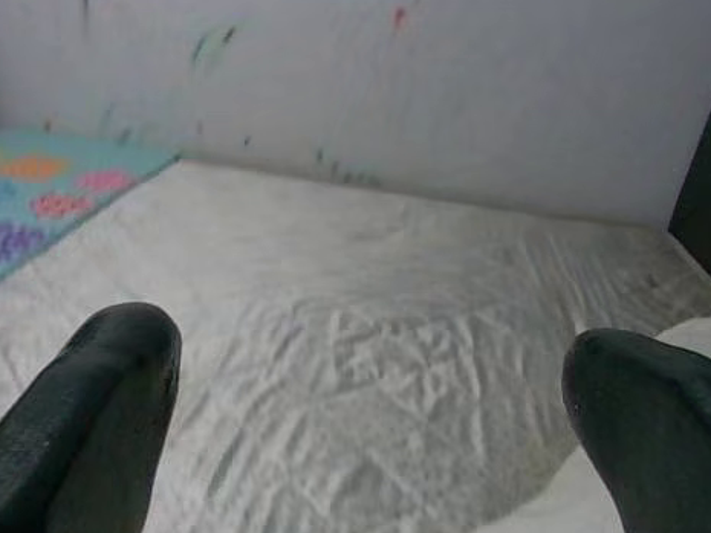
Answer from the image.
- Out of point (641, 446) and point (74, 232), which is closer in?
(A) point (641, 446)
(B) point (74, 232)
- A
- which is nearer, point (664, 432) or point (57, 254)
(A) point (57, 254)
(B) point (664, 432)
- B
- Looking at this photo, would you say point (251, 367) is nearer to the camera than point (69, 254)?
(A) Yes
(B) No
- A
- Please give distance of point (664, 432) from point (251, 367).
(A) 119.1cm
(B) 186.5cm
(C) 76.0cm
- C
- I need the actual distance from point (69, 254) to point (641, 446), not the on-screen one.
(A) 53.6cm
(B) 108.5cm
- B
